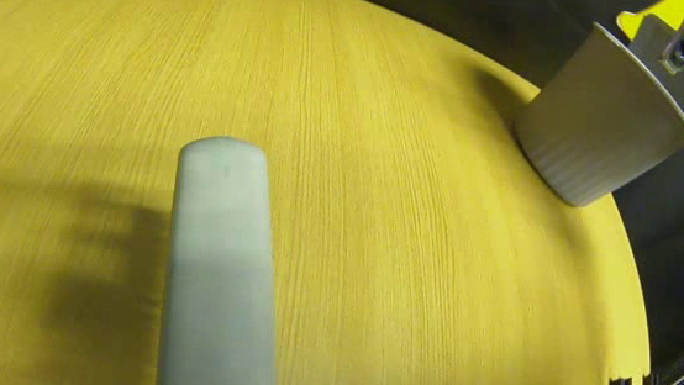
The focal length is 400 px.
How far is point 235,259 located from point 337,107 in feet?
1.057

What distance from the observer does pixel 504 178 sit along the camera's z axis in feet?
1.605

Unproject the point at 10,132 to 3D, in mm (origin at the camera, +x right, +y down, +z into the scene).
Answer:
(-261, -69, 236)

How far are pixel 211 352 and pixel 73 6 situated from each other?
51.1 centimetres

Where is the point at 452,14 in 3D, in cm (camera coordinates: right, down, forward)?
(24.1, -38.6, 67.8)

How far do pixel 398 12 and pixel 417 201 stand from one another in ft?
1.686

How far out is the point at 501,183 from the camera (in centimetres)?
47.8

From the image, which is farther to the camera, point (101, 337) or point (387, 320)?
point (387, 320)

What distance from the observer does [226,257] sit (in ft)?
0.394

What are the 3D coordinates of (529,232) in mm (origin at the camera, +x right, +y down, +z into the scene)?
(235, 44, 449)

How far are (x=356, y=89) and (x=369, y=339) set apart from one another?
314 mm

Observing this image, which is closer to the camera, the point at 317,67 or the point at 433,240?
the point at 433,240

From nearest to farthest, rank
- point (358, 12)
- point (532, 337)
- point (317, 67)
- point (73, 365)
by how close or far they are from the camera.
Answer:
point (73, 365), point (532, 337), point (317, 67), point (358, 12)

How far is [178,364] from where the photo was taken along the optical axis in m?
0.095

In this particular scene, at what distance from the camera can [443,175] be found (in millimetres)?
425

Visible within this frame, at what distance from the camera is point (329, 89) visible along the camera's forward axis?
43.0 cm

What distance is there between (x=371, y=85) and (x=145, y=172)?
0.304m

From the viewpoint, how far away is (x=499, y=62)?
778mm

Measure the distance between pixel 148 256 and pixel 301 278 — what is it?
0.110 m

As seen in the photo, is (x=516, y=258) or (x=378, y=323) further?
(x=516, y=258)

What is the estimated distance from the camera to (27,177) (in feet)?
0.733

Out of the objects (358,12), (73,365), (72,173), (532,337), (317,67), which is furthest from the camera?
(358,12)

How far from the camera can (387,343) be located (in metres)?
0.276
